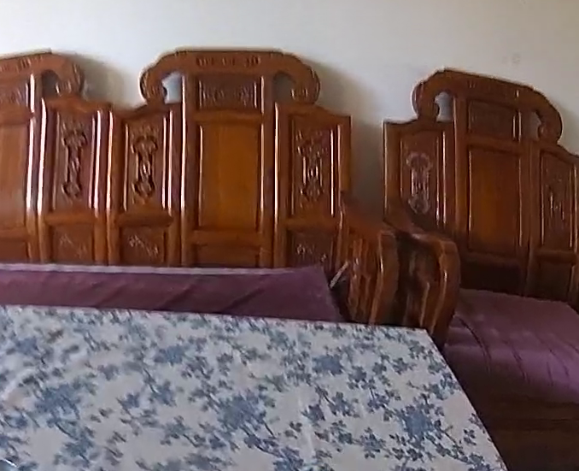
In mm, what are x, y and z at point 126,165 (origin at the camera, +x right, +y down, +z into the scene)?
(-470, -217, 1505)

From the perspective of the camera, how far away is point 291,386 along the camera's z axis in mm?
684

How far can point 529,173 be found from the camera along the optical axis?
1.555m

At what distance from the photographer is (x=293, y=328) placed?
2.859 feet

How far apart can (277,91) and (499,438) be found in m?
1.093

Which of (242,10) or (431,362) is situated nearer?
(431,362)

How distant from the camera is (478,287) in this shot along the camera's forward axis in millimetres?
1541

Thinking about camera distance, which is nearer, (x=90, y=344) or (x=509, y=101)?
(x=90, y=344)

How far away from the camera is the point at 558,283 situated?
5.072 feet

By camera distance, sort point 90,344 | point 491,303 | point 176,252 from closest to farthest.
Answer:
point 90,344
point 491,303
point 176,252

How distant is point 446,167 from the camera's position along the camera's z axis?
1550 mm

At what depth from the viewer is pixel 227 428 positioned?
22.73 inches

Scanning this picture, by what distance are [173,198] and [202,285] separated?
310 millimetres

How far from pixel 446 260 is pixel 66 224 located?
1.094 m

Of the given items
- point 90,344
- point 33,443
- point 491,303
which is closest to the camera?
point 33,443

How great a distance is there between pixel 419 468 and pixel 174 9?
4.720 feet

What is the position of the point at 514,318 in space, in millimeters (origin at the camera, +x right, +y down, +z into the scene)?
(602, 183, 1291)

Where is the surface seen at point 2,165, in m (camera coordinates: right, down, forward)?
(-0.884, -0.256, 1.484)

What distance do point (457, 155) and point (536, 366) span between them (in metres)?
0.726

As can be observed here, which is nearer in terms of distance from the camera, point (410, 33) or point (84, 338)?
point (84, 338)

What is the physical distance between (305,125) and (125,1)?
0.674m

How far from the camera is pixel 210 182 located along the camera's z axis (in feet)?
4.978

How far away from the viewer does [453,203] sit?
1.549 metres
